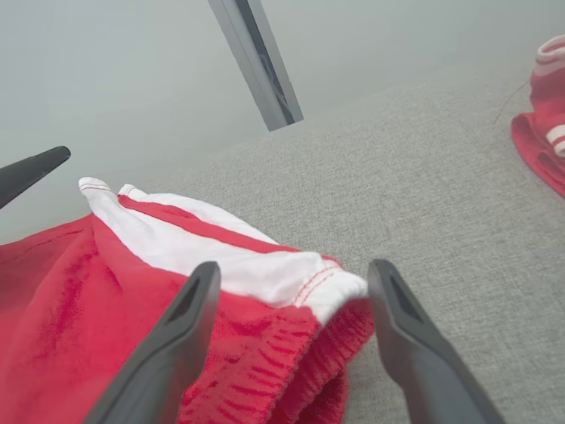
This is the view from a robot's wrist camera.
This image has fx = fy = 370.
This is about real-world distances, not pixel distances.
Straight-line distance, pixel (502, 257) to pixel (197, 201): 192 millimetres.
Straight-line distance, pixel (528, 401) to pixel (517, 13): 647 millimetres.
Straight-line distance, pixel (448, 228) to pixel (433, 43): 530 millimetres.
In this photo, of pixel (118, 219) and pixel (528, 401), the one closer to the camera is pixel (528, 401).
The image puts pixel (197, 201) at a depth of 266 millimetres.
The estimated depth of pixel (517, 13) from the camera is 571 millimetres.
